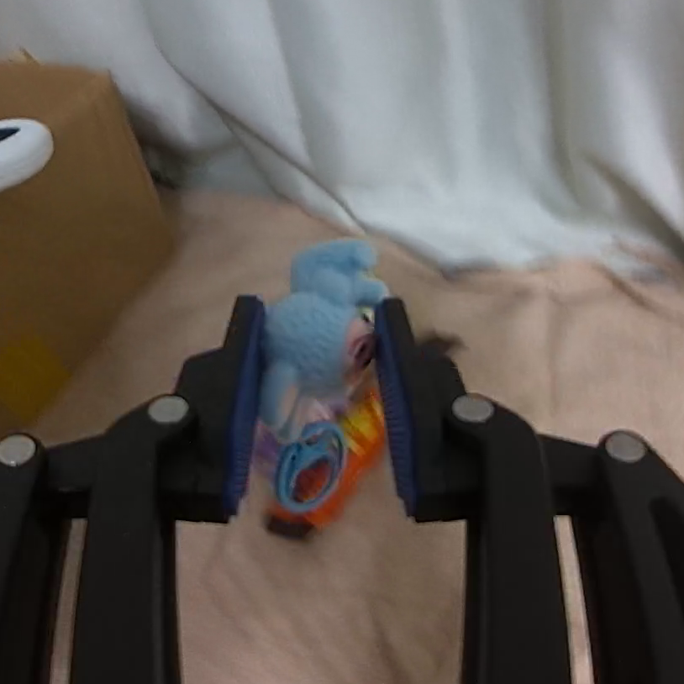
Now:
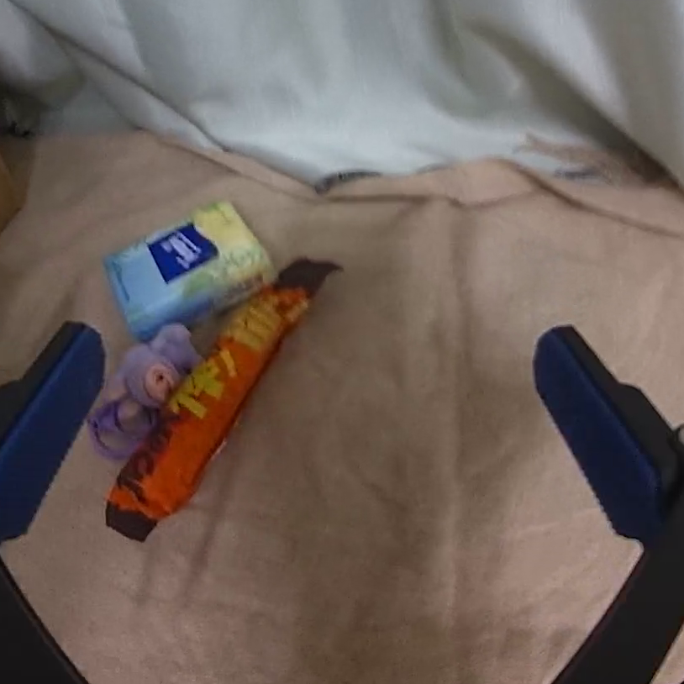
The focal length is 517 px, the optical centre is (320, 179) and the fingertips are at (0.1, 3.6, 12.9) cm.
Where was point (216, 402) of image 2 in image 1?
[366, 440]
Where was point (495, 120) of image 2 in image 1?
[591, 224]
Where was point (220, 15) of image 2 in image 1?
[376, 120]
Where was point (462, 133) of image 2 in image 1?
[564, 233]
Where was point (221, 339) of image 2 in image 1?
[371, 392]
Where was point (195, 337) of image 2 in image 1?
[349, 386]
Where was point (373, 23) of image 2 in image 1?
[502, 139]
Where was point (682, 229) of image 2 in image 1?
out of view
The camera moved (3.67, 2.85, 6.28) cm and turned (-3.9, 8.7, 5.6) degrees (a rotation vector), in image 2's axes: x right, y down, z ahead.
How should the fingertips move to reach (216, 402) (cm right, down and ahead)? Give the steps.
In image 1: (366, 440)
Lens distortion: too large to triangulate
Depth: about 17.6 cm
Right of the camera: about -3.9 cm
Down from the camera: about 8.3 cm
Offset = (right, down, depth) - fingertips = (-3.9, 8.3, 17.6) - (0.1, 3.6, 12.9) = (-4.0, 4.7, 4.7) cm
Between the fingers? no
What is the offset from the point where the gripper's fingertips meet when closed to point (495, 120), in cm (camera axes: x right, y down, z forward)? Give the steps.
In image 1: (591, 224)
Lens distortion: too large to triangulate
Depth: about 29.8 cm
Right of the camera: about 10.5 cm
Down from the camera: about -3.5 cm
Offset = (right, down, depth) - fingertips = (10.5, -3.5, 29.8) - (0.1, 3.6, 12.9) = (10.4, -7.1, 16.9) cm
Between the fingers? no
